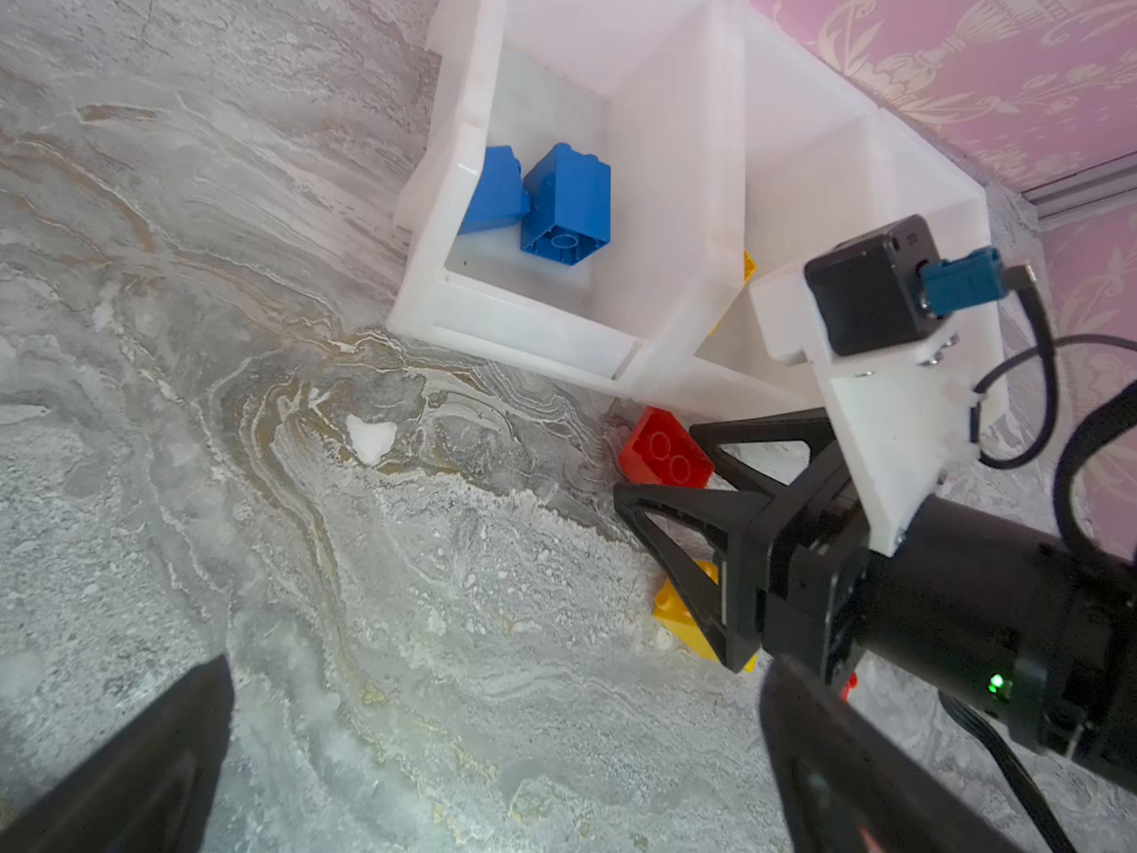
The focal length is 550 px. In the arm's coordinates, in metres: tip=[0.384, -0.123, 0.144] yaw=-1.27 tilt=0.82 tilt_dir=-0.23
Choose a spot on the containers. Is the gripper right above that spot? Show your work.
Containers: at (675, 176)
Where the gripper would land: (325, 590)
Error right in the image ≈ 0.132 m
Error up in the image ≈ 0.164 m
Image right, in the arm's axes = (cos(yaw), sin(yaw)) = (cos(-1.27), sin(-1.27)) = (0.296, -0.955)
Image up, in the arm's axes = (-sin(yaw), cos(yaw)) = (0.955, 0.296)
Move = error right · image right + error up · image up = 0.132 · (0.296, -0.955) + 0.164 · (0.955, 0.296) = (0.196, -0.078) m
Target = tip + move = (0.384, -0.123) + (0.196, -0.078) = (0.580, -0.201) m
Length of the move = √(0.196² + (-0.078)²) = 0.211 m
Lined up (within 0.02 m)? 0.211 ≥ 0.02, so no
